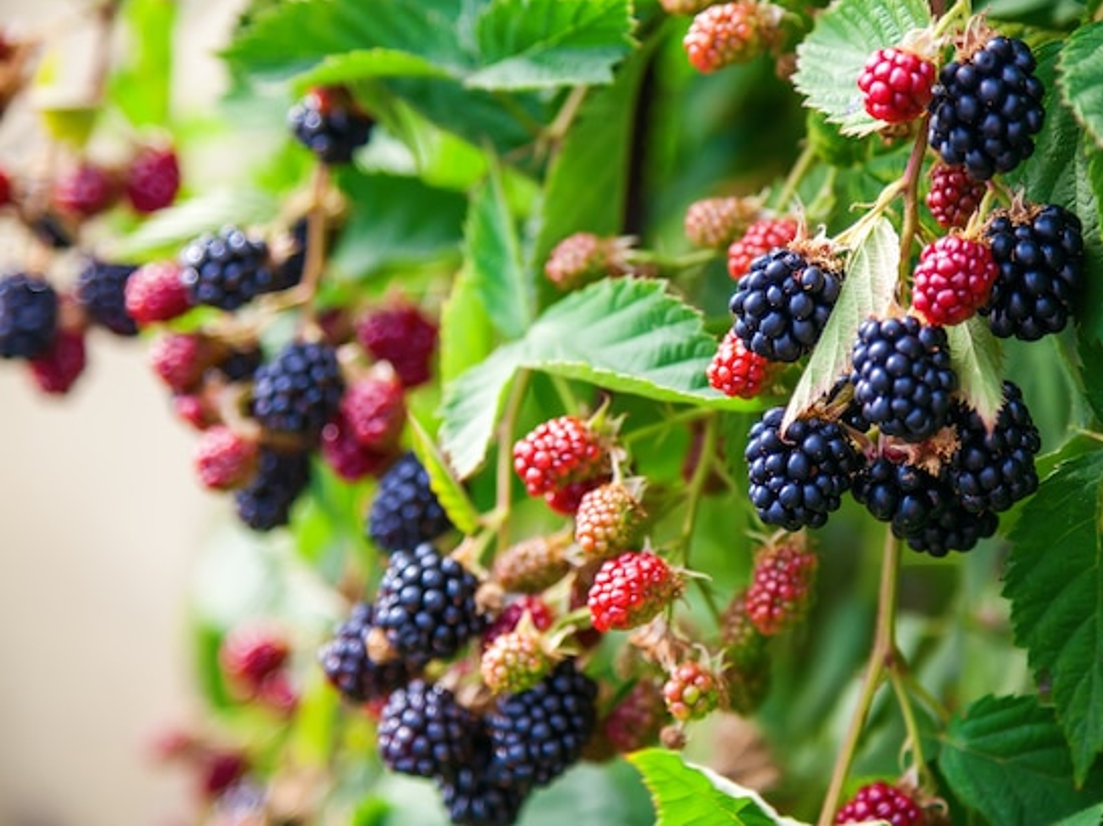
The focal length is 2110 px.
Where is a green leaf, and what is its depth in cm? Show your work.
Position in the image: (1073, 604)
Opposite edges: (1057, 466), (1085, 774)
Apparent span = √((1085 - 1057)² + (774 - 466)²) = 309 px
Actual span ≈ 5.8 cm
Depth = focal length × actual span / apparent span = 2110 × 5.8 / 309 = 39.6 cm
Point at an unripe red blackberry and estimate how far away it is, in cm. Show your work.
Position in the image: (952, 280)
Opposite edges: (925, 320), (976, 241)
Apparent span = √((976 - 925)² + (320 - 241)²) = 94 px
Actual span ≈ 1.6 cm
Depth = focal length × actual span / apparent span = 2110 × 1.6 / 94 = 35.9 cm
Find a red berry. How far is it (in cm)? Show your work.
Position in the image: (780, 586)
Opposite edges: (764, 634), (796, 543)
Apparent span = √((796 - 764)² + (634 - 543)²) = 96 px
Actual span ≈ 1.9 cm
Depth = focal length × actual span / apparent span = 2110 × 1.9 / 96 = 41.8 cm
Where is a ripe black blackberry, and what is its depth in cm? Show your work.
Position in the image: (988, 108)
Opposite edges: (968, 171), (1010, 39)
Apparent span = √((1010 - 968)² + (171 - 39)²) = 139 px
Actual span ≈ 2.3 cm
Depth = focal length × actual span / apparent span = 2110 × 2.3 / 139 = 34.9 cm
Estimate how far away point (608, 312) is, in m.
0.424
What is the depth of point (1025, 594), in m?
0.397
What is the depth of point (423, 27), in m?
0.472
